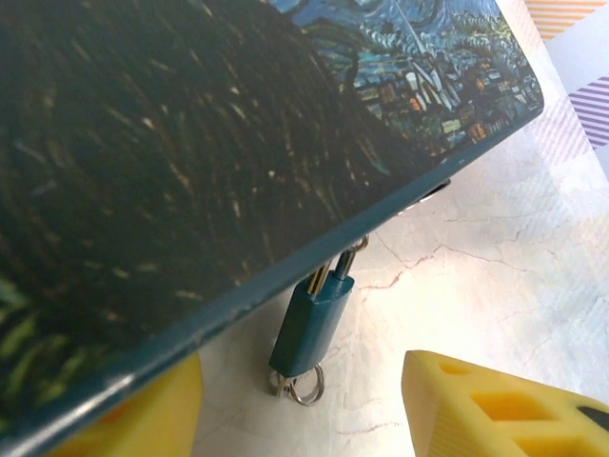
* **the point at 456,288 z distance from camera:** 18.9cm
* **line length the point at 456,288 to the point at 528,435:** 13.8cm
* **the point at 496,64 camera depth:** 10.3cm
